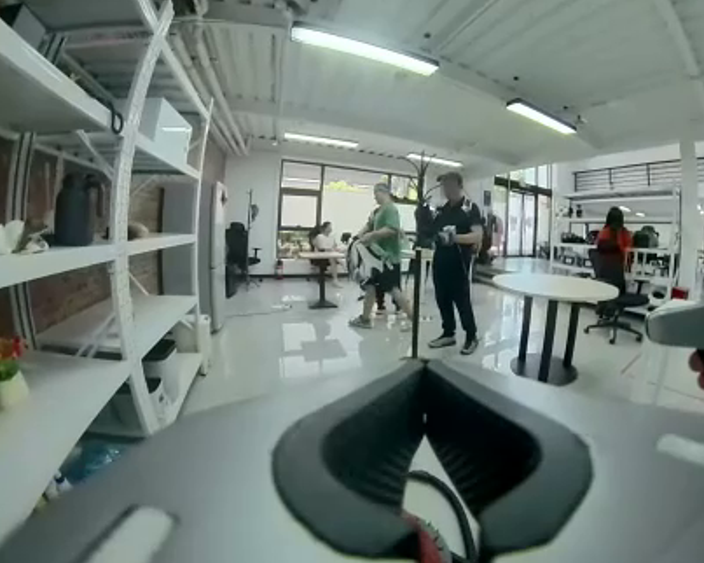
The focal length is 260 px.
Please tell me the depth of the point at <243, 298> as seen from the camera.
Estimated at 159.7 inches.

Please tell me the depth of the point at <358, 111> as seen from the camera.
Estimated at 132.2 inches.

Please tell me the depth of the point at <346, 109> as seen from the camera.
Estimated at 131.2 inches.

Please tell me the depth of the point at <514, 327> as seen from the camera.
Estimated at 105.2 inches.

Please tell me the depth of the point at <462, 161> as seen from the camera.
Estimated at 172.4 inches.

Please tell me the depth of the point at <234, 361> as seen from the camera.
Estimated at 86.0 inches.

